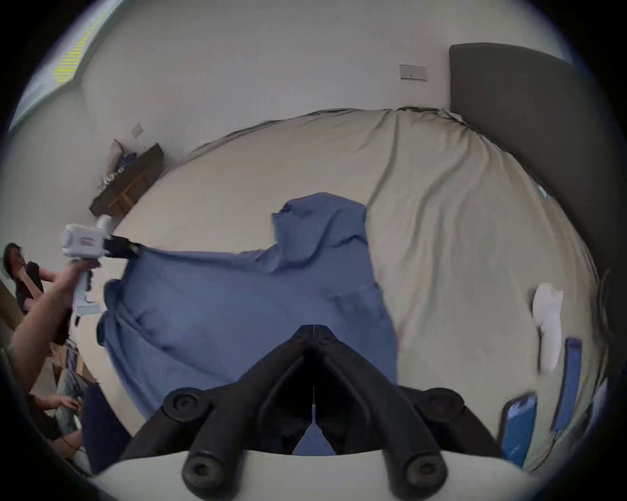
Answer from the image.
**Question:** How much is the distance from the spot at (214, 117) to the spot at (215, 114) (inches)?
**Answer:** 1.1 inches

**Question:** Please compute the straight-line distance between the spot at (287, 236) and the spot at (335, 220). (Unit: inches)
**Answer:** 3.4 inches

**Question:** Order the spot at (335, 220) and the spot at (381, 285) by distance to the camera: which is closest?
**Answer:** the spot at (381, 285)

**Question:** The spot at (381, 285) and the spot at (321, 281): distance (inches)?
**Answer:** 3.1 inches

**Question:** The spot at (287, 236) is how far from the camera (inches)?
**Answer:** 12.0 inches

